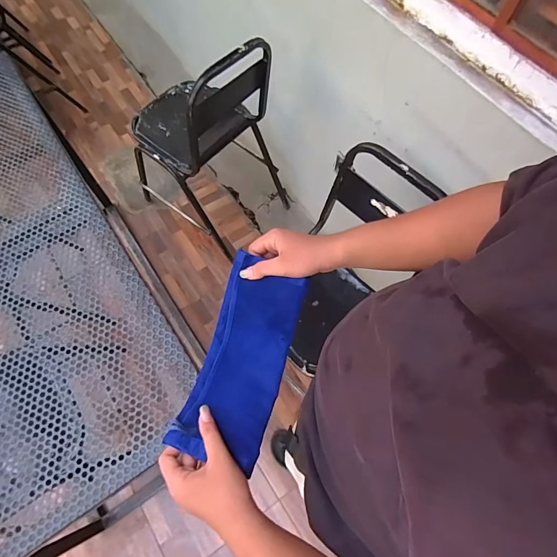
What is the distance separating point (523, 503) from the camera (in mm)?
151

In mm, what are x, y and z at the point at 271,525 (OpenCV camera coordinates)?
(-8, 266, 388)

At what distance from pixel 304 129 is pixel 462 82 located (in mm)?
778

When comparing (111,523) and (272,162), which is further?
(272,162)

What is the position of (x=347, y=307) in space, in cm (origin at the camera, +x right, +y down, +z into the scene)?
(19.3, 8.2, 101.0)

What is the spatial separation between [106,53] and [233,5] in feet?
4.11

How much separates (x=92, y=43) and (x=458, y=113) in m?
2.20

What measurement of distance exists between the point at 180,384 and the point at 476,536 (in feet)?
1.91

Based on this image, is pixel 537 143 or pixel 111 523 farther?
pixel 111 523

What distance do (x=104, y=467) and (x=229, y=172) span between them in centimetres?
132.9

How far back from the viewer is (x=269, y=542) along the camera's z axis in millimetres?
370

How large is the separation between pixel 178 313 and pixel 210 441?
1048mm

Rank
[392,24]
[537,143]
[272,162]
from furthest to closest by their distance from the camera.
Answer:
[272,162] → [392,24] → [537,143]

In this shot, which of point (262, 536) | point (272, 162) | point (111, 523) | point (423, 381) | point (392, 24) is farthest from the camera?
point (272, 162)

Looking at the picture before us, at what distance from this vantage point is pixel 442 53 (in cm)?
71.9

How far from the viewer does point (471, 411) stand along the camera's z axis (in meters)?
0.20

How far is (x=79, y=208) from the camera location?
818 millimetres

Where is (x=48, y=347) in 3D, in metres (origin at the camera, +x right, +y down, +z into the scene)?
(-0.448, 0.135, 0.703)

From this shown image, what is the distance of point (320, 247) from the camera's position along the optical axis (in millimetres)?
470

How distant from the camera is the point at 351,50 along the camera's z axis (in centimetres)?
97.1

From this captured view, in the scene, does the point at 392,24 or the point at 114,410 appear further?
the point at 392,24

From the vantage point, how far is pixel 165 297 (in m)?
1.46

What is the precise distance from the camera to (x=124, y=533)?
116.2 centimetres
